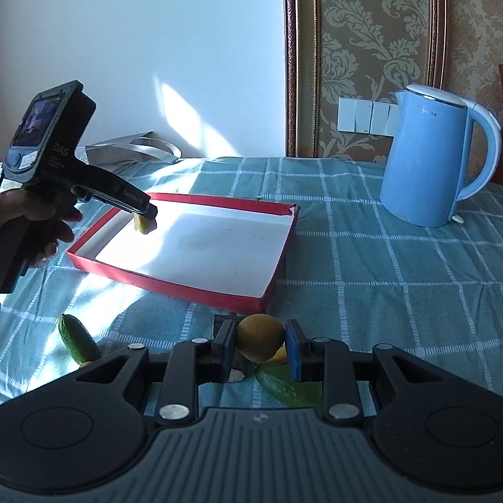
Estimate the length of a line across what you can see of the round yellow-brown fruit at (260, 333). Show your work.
Real size ≈ 2.3 cm
Opposite edges: (260, 313), (260, 362)
Size in pixels = 362 - 313 = 49 px
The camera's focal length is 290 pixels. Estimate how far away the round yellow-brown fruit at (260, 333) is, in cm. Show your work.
Depth = focal length * real size / size in pixels = 290 * 2.3 / 49 = 13.6 cm
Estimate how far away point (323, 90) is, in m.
0.611
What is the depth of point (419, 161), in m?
0.403
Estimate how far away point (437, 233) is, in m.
0.435
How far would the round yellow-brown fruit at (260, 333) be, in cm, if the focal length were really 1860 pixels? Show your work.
Depth = focal length * real size / size in pixels = 1860 * 2.3 / 49 = 87.3 cm
